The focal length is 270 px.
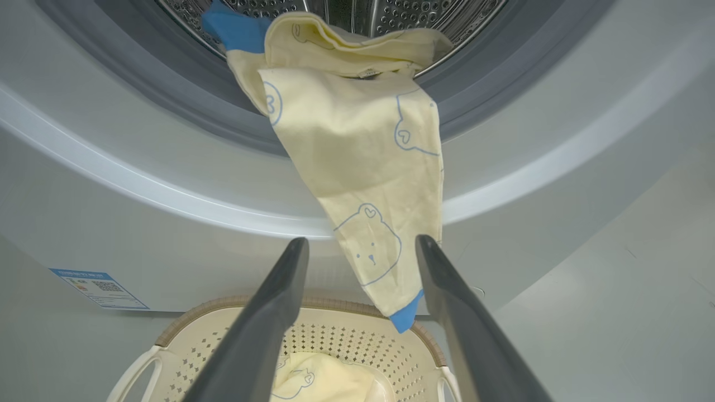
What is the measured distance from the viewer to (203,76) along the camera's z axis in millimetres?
177

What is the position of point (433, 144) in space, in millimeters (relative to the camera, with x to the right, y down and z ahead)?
(51, -32, 176)

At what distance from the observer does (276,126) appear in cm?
16.4

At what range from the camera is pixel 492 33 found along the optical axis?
17.6 cm

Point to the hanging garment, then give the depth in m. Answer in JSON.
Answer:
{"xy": [357, 167], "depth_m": 0.190}

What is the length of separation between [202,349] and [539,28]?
0.382 metres

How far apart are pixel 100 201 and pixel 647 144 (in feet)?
1.294

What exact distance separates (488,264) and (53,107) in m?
0.381

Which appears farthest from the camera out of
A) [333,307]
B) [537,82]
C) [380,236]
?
[333,307]

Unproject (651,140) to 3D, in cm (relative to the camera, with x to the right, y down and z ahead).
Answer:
(19.9, -3.7, 17.2)

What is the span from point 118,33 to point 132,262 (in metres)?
0.222

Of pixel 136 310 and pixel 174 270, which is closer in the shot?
pixel 174 270

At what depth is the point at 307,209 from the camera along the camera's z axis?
0.241 metres

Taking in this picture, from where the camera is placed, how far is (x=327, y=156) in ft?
0.590

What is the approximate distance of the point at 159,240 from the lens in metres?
0.239

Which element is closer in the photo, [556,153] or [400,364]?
[556,153]

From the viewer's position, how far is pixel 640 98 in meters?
0.160

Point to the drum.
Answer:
(391, 12)

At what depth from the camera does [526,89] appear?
0.164 m
